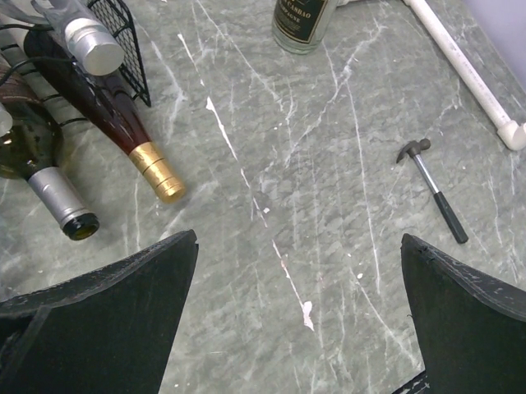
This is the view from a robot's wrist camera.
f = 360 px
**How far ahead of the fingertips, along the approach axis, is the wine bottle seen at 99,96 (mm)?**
233 mm

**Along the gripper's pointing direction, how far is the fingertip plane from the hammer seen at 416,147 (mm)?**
320 mm

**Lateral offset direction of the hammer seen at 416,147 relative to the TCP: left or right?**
right

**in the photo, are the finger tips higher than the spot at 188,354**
yes

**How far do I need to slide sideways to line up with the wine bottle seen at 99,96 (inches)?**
left 8.6 in

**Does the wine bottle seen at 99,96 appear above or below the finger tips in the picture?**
above

